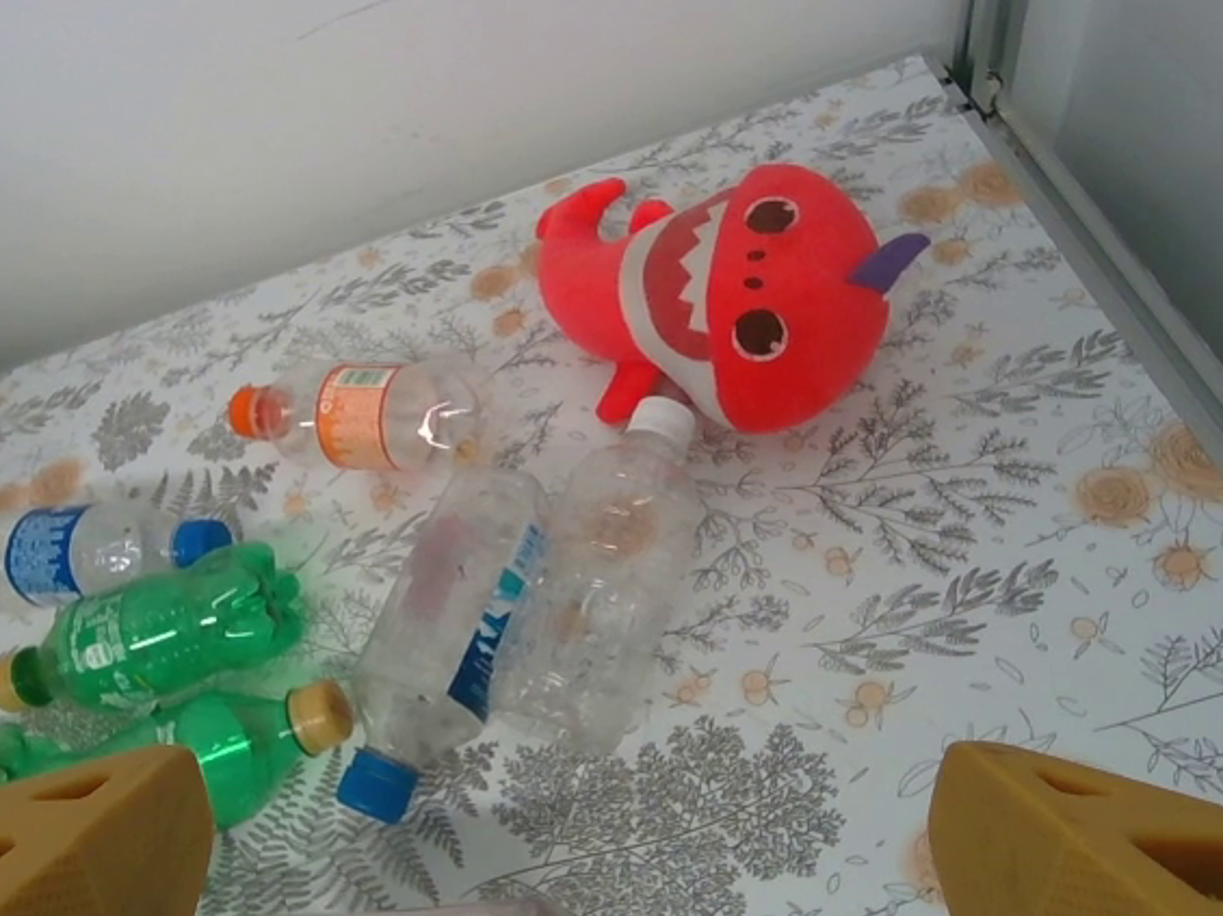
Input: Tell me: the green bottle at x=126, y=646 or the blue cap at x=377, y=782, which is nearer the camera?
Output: the blue cap
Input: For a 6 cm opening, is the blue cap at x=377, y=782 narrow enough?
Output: yes
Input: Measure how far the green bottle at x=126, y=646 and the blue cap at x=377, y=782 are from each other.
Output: 14.9 cm
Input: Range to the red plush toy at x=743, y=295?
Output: 37.3 cm
